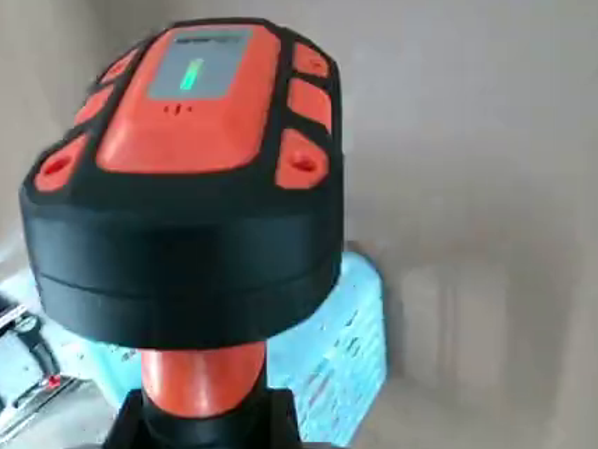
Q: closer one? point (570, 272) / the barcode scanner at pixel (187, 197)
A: The barcode scanner at pixel (187, 197), I think.
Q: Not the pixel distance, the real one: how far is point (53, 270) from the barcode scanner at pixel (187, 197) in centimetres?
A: They're about 3.0 centimetres apart.
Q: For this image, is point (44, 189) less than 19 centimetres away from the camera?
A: Yes.
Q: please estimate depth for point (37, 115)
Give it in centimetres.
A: 77.0 centimetres, roughly.
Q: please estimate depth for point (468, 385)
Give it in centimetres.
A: I'd say 50.4 centimetres.
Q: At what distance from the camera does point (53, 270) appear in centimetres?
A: Close to 10.0 centimetres.
